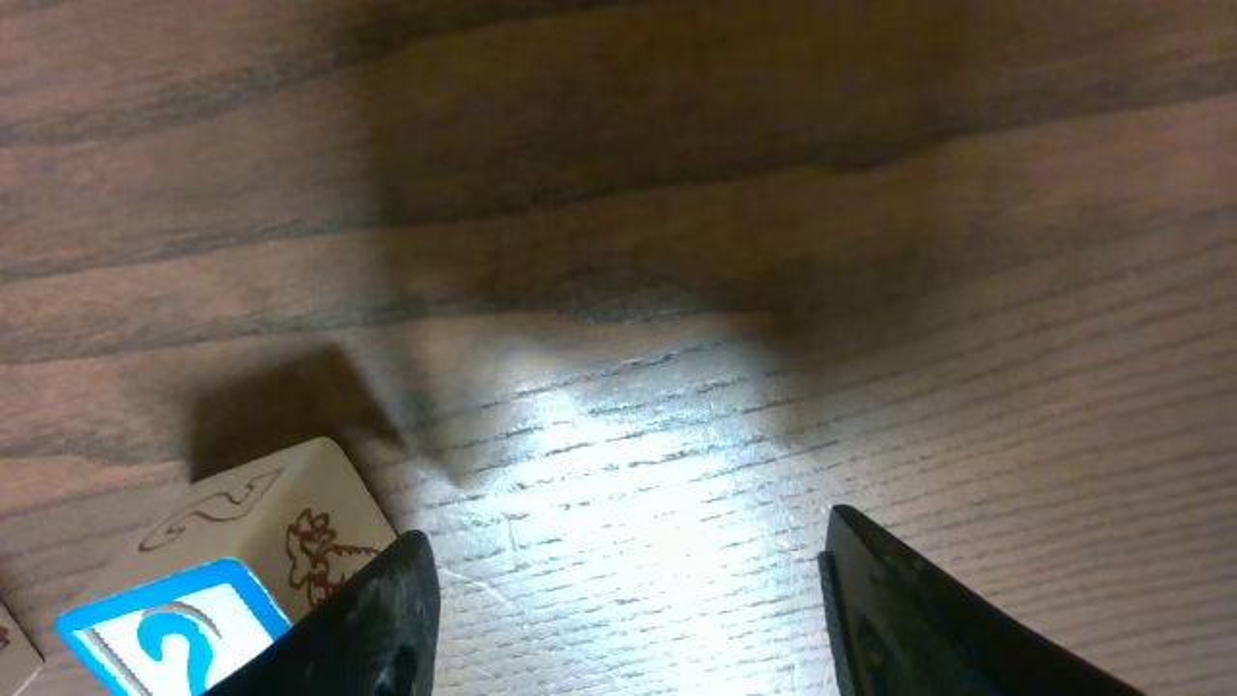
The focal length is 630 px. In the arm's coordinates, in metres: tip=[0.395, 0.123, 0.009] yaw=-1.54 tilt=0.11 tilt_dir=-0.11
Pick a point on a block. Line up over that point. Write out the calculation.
Block: at (277, 528)
Going straight down, the gripper lands at: (610, 506)
Gap right in the picture ≈ -0.047 m
Gap up in the picture ≈ 0.010 m, ignoring height (the point only appears below the landing spot because of the viewpoint)
Picture right, in the arm's axes = (cos(yaw), sin(yaw)) = (cos(-1.54), sin(-1.54)) = (0.031, -1.000)
Picture up, in the arm's axes = (-sin(yaw), cos(yaw)) = (1.000, 0.031)
Move = gap right × picture right + gap up × picture up = -0.047 × (0.031, -1.000) + 0.010 × (1.000, 0.031) = (0.009, 0.047) m
Goal = tip + move = (0.395, 0.123) + (0.009, 0.047) = (0.404, 0.170) m
Length of the move = √(0.009² + 0.047²) = 0.048 m
Lined up before the move (within 0.02 m)? 0.048 ≥ 0.02, so no
